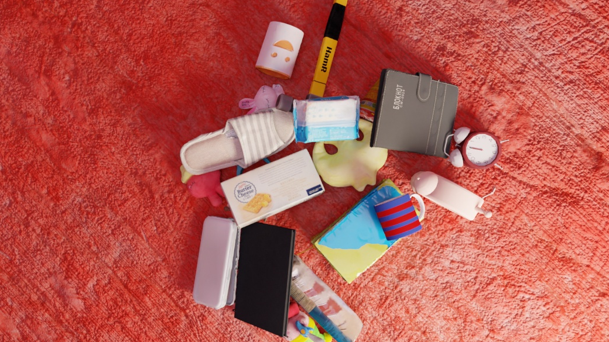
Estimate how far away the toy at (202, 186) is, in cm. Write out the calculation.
Edge pixels: (181, 181), (220, 181)
True span ≈ 8.8 cm
Span in pixels = 220 − 181 = 39 px
Focal length ≈ 540 px
Depth = focal length × true span / span in pixels = 540 × 8.8 / 39 = 121.8 cm
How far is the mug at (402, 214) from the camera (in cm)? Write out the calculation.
Edge pixels: (379, 222), (425, 206)
True span ≈ 9.8 cm
Span in pixels = √((425 − 379)² + (222 − 206)²) = 49 px
Depth = focal length × true span / span in pixels = 540 × 9.8 / 49 = 108.0 cm
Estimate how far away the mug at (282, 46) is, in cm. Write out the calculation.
Edge pixels: (288, 24), (271, 75)
True span ≈ 12.0 cm
Span in pixels = √((288 − 271)² + (75 − 24)²) = 54 px
Depth = focal length × true span / span in pixels = 540 × 12.0 / 54 = 120.0 cm
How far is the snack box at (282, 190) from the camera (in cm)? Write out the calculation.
Edge pixels: (229, 206), (316, 170)
True span ≈ 20.9 cm
Span in pixels = √((316 − 229)² + (206 − 170)²) = 94 px
Depth = focal length × true span / span in pixels = 540 × 20.9 / 94 = 120.1 cm
